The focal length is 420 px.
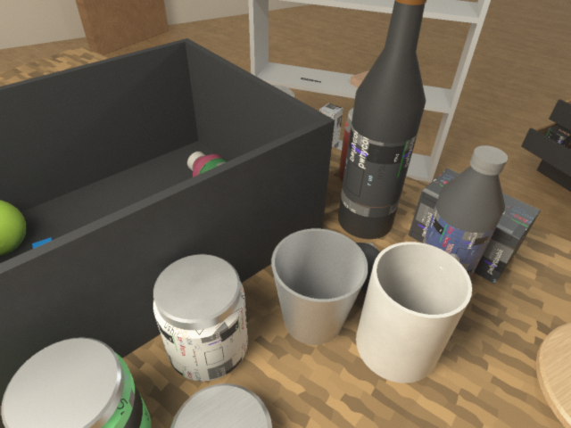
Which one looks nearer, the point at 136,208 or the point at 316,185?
the point at 136,208

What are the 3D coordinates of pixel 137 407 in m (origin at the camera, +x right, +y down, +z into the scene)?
(-0.117, 0.153, 0.336)

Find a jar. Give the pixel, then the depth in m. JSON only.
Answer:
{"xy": [202, 316], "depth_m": 0.350}

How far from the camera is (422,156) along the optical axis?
1.815 meters

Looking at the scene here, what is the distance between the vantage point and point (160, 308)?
0.356 meters

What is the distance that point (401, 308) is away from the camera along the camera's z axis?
34.9 centimetres

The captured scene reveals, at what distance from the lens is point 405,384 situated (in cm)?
41.7

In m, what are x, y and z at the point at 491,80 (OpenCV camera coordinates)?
(1.173, -0.761, 2.421)

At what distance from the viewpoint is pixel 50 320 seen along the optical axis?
1.127 ft

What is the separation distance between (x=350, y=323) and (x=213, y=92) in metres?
0.372

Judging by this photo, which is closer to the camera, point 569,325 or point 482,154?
point 482,154

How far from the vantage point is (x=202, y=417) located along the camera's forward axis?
35.5 cm

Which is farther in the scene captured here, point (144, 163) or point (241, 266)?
point (144, 163)

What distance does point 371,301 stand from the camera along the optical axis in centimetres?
38.4

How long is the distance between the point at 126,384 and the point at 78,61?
2.828 ft

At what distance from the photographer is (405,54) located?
419 millimetres

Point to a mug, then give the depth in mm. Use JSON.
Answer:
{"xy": [401, 330], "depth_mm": 364}

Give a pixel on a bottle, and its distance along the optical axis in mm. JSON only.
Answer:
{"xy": [469, 209], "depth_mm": 411}

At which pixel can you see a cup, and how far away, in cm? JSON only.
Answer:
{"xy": [320, 277], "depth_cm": 47.3}

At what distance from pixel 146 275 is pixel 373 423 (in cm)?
24.8

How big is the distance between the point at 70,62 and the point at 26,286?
2.634 feet
